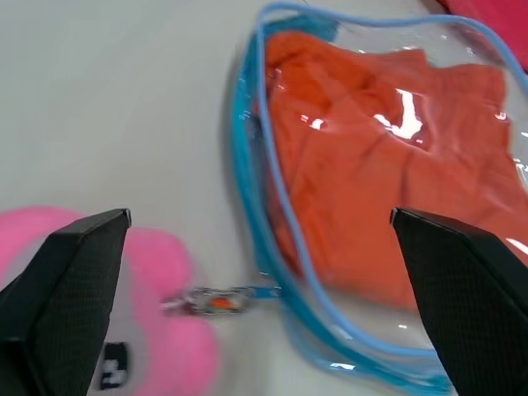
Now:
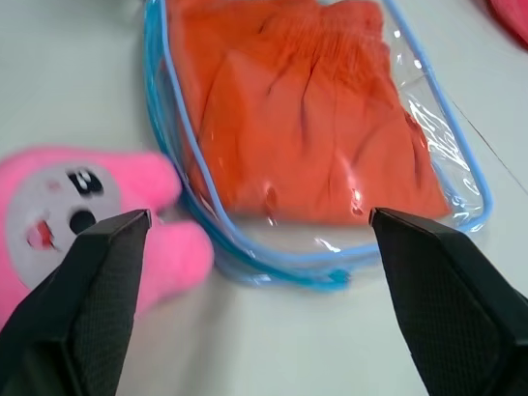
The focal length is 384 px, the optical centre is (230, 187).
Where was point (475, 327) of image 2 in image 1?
on the gripper
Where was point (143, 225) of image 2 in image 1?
on the gripper
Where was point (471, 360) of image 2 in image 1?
on the gripper
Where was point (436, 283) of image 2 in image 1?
on the gripper
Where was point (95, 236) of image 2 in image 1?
on the gripper
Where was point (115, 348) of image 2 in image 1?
on the gripper
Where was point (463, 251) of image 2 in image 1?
on the gripper
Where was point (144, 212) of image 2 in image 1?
on the gripper
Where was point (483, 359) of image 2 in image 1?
on the gripper
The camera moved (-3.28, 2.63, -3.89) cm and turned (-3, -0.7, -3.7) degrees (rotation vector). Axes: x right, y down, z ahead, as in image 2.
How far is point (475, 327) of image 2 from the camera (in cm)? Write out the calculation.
In image 1: it moves with the camera, so can't triangulate
Depth by eye: about 6.2 cm
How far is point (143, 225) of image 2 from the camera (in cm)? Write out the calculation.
In image 1: it moves with the camera, so can't triangulate
Depth by eye: about 9.9 cm
